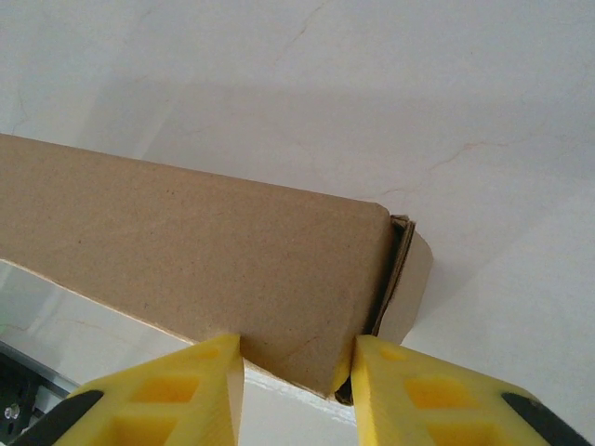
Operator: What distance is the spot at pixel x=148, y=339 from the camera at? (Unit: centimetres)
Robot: I'd say 31.7 cm.
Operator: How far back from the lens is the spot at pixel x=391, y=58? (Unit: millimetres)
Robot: Looks like 266 mm.
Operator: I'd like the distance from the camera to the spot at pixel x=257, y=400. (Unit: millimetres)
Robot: 271 mm, roughly.
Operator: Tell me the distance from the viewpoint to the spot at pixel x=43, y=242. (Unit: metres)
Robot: Estimated at 0.145 m.
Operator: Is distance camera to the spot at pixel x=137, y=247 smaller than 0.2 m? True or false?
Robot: True.
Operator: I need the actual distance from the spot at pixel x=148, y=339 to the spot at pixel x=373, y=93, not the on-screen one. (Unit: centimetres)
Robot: Just about 27.5 cm.
